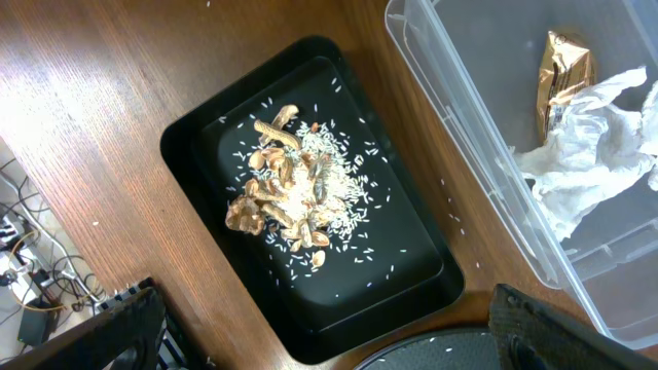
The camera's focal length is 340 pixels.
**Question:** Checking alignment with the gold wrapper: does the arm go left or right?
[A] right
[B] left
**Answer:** A

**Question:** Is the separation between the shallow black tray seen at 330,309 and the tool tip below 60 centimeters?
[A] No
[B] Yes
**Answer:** B

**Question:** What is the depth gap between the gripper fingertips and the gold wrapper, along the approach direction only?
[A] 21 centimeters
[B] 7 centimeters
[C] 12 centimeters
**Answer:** A

